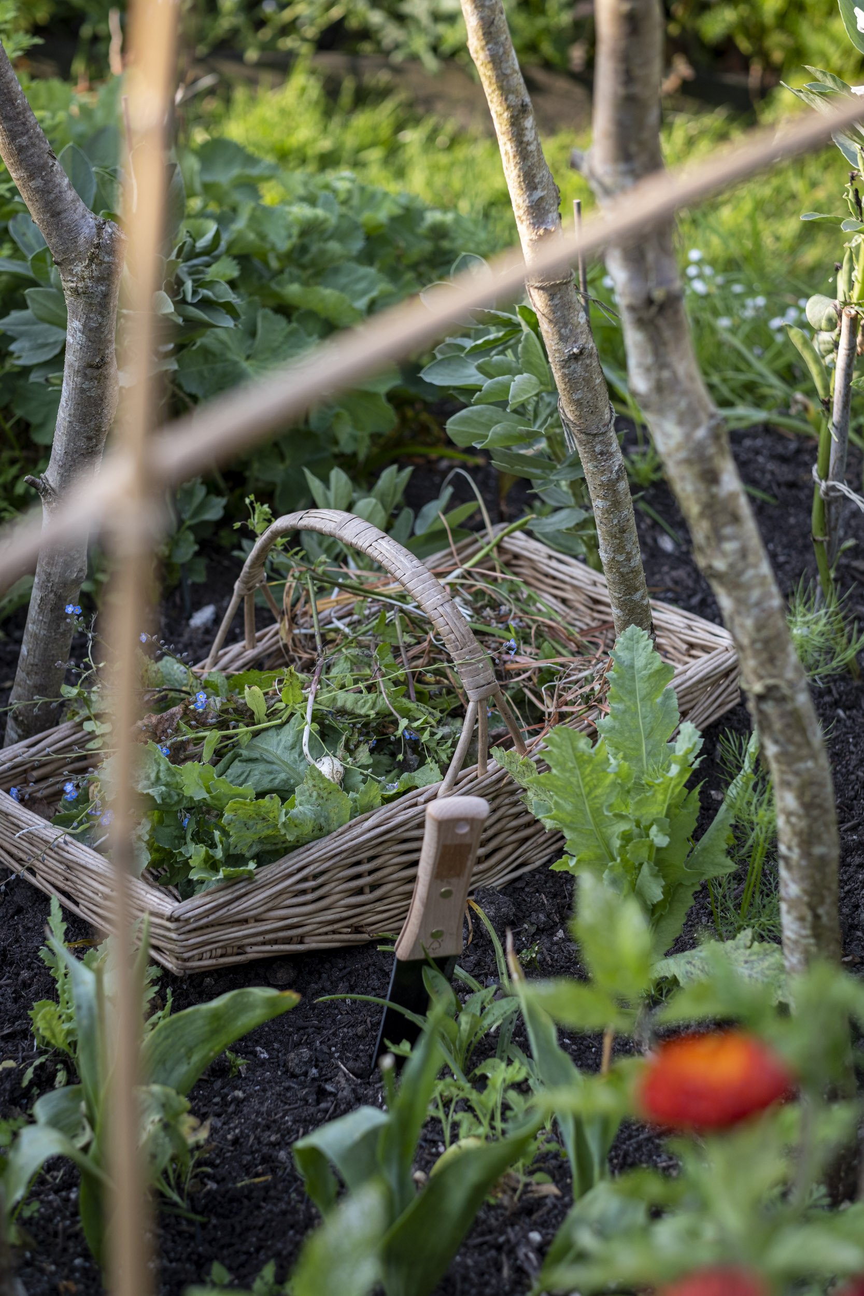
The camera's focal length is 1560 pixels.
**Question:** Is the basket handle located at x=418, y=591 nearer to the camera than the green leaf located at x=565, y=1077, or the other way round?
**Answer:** green leaf

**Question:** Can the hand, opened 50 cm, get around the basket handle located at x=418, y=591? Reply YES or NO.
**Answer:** YES.

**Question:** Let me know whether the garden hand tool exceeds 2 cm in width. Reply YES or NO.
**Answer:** YES.

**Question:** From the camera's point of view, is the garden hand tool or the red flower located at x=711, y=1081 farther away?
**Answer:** garden hand tool

